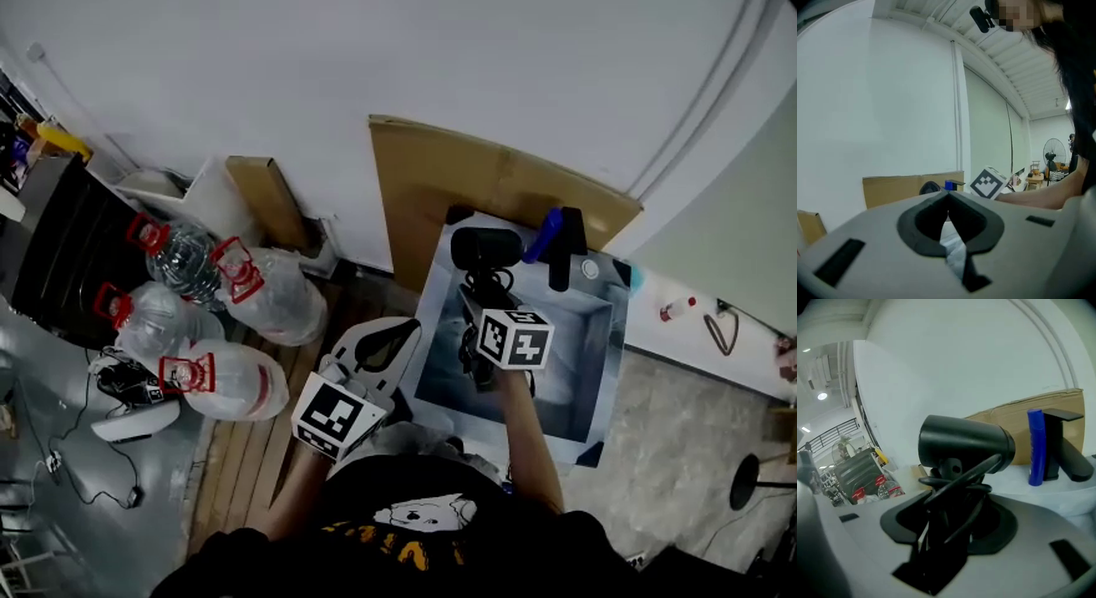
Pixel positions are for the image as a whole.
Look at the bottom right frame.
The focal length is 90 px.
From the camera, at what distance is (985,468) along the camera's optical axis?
0.084 metres

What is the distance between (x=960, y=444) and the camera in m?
0.100

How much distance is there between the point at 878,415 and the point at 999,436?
1307mm

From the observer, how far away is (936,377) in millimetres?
321

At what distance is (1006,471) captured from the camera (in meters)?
0.250

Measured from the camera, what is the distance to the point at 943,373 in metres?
0.296

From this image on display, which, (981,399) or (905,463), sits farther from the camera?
(905,463)

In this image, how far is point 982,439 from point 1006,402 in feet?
0.783

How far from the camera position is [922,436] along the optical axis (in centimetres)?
9.9

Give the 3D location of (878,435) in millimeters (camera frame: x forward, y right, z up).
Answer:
(1288, -1149, 219)

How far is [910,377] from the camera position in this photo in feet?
1.284

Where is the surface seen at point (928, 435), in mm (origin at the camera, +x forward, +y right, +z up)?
(98, -20, 15)

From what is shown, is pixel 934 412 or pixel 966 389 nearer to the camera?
pixel 966 389

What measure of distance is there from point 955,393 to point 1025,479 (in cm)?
37.7

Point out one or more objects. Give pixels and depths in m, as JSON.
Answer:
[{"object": "dryer", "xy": [962, 445], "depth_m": 0.100}]

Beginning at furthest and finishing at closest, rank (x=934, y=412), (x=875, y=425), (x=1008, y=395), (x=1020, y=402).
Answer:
1. (x=875, y=425)
2. (x=934, y=412)
3. (x=1008, y=395)
4. (x=1020, y=402)

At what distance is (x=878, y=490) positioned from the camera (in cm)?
69.6

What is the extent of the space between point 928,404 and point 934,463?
1.312ft
